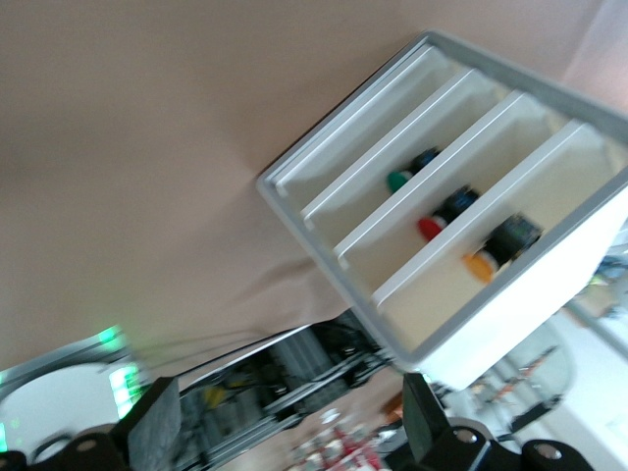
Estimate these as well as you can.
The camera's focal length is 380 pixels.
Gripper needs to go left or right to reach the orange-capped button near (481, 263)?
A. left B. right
B
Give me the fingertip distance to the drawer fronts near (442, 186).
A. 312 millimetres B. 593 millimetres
A
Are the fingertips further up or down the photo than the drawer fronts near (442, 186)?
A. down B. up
A
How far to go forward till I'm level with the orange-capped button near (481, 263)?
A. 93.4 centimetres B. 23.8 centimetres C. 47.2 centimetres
B
